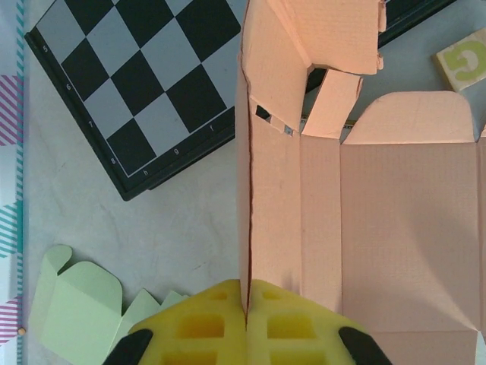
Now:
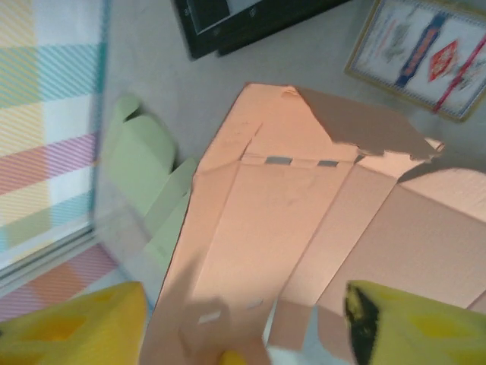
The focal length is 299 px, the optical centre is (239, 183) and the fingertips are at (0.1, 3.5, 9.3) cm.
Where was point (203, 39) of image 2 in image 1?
[135, 180]
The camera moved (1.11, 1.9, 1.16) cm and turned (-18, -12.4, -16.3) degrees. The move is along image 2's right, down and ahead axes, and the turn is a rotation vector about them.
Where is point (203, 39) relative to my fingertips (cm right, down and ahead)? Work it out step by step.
Match in image 1: (135, 180)
Lens distortion: small
With the camera's turn undone = (135, 180) rotated by (18, 12.4, 16.3) degrees = (217, 65)
Shift in y = 65 - 39 = 26 px
Pixels from centre = 65 - 183 = -118 px
Depth = (focal length * move down - pixels from centre * move ahead) / shift = (299 * 1.9 - (-118) * 1.16) / 26 = (568.1 - (-136.88)) / 26 = 704.98 / 26 = 27.1 cm
Right of the camera = (x - centre x) * depth / focal length = (203 - 239) * 27.1 / 299 = -3.3 cm
Down from the camera = (y - centre y) * depth / focal length = (39 - 183) * 27.1 / 299 = -13.1 cm
From the fingertips = (right, down, depth) - fingertips = (-3.3, -13.1, 27.1) - (0.1, 3.5, 9.3) = (-3.4, -16.6, 17.8) cm
Between the fingers? no
